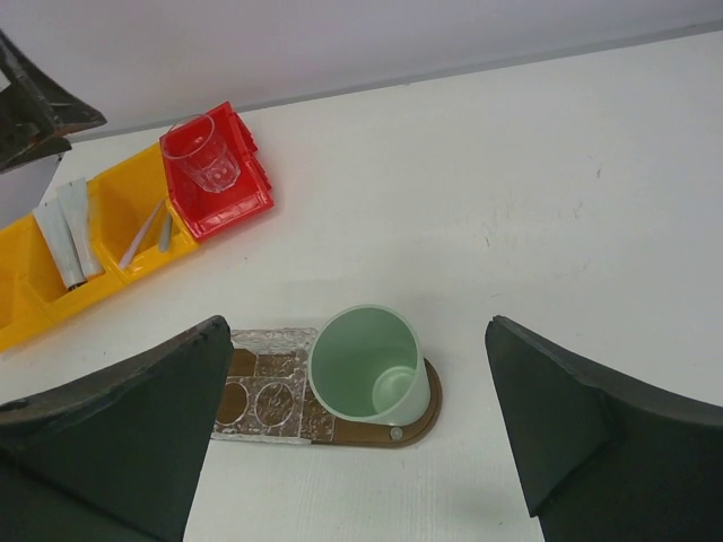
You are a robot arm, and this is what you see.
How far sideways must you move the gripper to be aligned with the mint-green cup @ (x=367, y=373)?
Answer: right: 5 millimeters
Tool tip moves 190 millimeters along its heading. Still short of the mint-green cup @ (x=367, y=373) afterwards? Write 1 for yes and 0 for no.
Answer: 0
